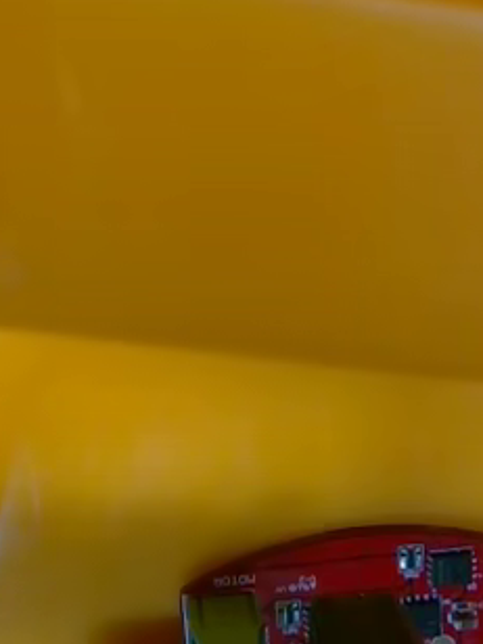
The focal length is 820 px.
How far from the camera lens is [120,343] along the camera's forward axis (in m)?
0.108

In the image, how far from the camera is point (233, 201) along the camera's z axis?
104 mm

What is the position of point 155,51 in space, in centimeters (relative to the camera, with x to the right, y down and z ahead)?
(-1.0, -3.2, 9.5)

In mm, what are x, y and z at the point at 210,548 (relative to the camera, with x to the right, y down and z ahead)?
(-5, 32, 122)

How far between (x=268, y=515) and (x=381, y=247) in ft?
0.137

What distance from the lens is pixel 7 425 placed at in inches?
4.34

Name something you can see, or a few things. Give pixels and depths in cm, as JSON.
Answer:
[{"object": "board", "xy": [356, 569], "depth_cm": 12.5}]

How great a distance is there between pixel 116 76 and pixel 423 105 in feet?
0.124

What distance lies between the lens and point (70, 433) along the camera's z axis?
11.2 centimetres

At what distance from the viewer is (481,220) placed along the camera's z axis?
108mm

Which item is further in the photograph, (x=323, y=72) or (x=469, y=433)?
(x=469, y=433)

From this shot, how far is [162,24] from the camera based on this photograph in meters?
0.094

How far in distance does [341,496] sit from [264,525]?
12mm

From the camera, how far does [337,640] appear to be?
9.7 centimetres

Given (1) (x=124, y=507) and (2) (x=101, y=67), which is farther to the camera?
(1) (x=124, y=507)

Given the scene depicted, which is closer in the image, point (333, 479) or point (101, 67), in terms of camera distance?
point (101, 67)

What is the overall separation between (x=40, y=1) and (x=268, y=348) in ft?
0.172

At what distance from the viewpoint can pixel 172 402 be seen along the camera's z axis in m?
0.112
